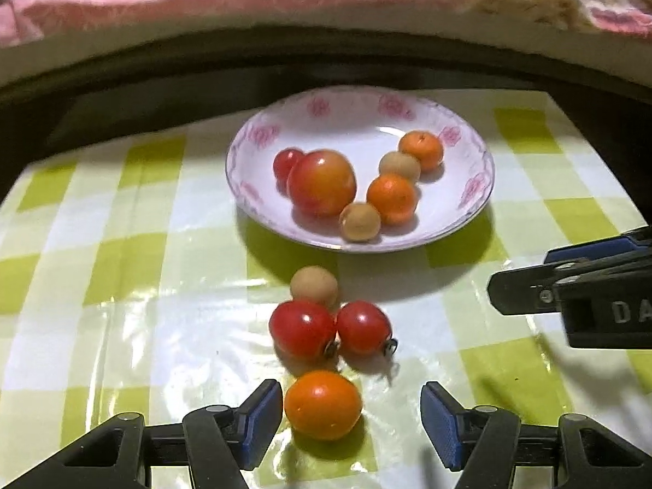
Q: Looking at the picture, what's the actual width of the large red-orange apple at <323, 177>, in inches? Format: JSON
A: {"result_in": 1.6}
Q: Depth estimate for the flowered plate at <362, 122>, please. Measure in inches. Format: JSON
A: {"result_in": 12.4}
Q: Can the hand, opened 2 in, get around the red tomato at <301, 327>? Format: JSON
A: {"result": true}
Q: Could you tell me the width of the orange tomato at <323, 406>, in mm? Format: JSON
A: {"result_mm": 34}
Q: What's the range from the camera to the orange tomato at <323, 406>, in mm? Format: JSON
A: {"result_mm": 171}
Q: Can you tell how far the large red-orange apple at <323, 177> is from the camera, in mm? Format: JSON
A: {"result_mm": 234}
